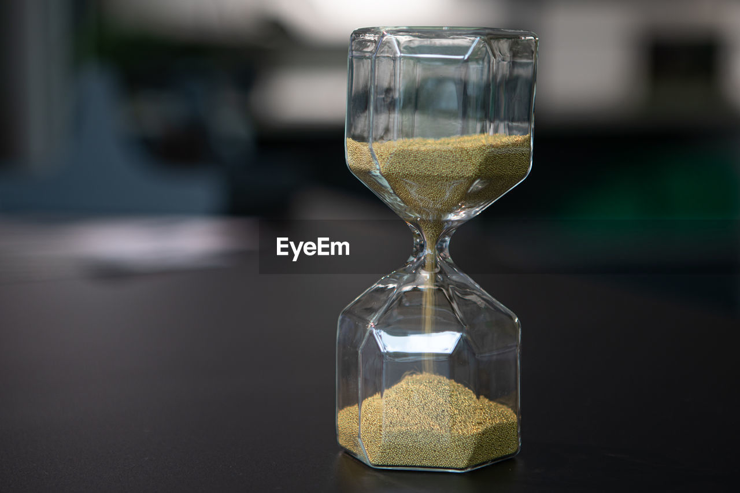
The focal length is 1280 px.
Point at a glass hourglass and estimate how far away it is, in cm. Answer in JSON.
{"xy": [436, 186], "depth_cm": 45.1}
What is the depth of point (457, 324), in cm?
46.4
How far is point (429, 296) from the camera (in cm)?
46.9
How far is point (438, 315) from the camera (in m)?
0.465
